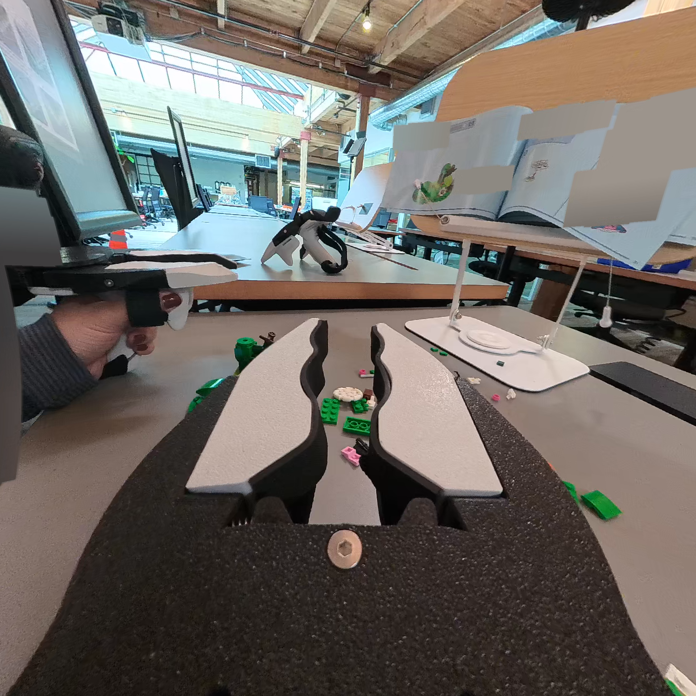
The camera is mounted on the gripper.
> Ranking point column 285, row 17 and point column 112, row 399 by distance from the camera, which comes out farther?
point column 285, row 17
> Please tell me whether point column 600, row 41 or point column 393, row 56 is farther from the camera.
point column 393, row 56
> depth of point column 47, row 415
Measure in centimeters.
22.6
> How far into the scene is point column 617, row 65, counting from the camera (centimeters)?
31.0
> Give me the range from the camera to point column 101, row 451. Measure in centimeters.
20.1
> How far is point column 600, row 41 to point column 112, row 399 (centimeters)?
61.5
